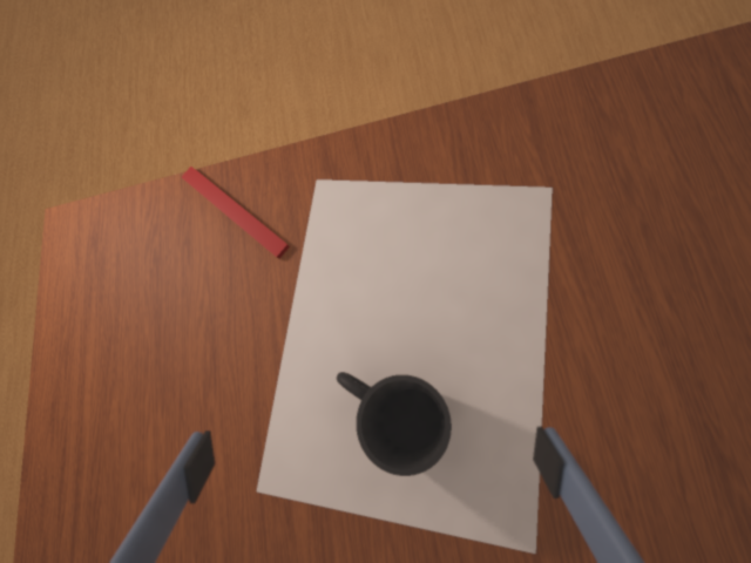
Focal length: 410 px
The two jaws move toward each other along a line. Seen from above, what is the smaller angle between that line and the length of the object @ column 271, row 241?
41 degrees
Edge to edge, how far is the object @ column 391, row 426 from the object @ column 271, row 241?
14 centimeters
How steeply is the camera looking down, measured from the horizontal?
71 degrees
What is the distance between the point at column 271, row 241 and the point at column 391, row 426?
22 centimeters
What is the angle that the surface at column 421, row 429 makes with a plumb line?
90 degrees
